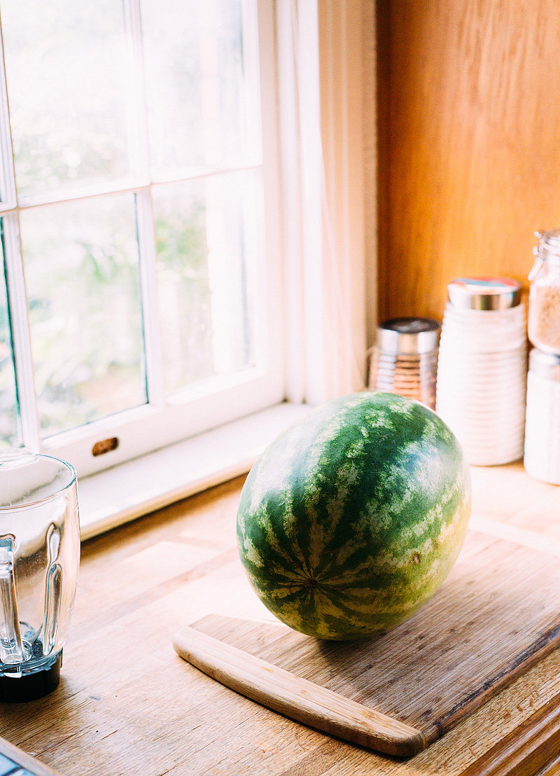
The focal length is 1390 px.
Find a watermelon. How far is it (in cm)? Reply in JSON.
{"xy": [353, 515], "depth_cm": 131.7}
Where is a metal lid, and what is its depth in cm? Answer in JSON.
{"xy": [485, 293], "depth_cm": 176.2}
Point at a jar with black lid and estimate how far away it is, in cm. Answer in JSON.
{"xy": [407, 358], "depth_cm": 185.7}
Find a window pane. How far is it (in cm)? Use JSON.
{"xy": [84, 310], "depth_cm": 172.1}
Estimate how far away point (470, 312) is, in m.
1.776
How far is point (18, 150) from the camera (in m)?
1.597
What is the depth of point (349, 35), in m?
1.814
